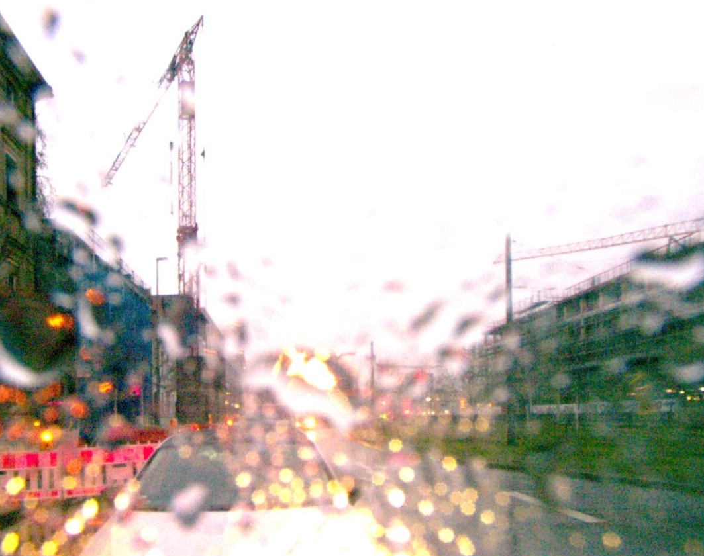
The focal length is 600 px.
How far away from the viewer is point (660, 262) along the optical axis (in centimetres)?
8043

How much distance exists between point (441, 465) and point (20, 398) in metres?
15.6

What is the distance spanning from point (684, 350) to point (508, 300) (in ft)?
172

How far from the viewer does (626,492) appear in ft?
37.2

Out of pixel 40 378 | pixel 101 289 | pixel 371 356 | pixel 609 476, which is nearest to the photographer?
pixel 609 476

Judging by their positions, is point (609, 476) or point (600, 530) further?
point (609, 476)

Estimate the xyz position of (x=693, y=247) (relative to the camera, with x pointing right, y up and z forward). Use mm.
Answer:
(36645, 2119, 74882)

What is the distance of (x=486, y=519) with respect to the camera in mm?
8658

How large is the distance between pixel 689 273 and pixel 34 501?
260ft

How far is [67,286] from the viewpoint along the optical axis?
27.1 metres

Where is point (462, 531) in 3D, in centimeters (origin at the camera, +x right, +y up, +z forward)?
(148, -341, 783)

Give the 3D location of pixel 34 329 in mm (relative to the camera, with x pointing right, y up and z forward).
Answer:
(-12639, -1996, 22617)

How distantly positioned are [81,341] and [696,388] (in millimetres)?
66385

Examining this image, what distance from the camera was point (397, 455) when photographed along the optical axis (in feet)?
68.1

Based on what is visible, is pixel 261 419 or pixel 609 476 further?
pixel 261 419

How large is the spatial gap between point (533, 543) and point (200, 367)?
29899 mm

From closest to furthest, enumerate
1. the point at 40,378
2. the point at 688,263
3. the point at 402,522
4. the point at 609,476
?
1. the point at 402,522
2. the point at 609,476
3. the point at 40,378
4. the point at 688,263

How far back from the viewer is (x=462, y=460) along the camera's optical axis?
57.9 ft

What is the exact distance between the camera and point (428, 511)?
9425 mm

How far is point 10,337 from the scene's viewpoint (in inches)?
781

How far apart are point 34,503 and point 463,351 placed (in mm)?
26826

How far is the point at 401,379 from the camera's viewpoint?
5289 centimetres
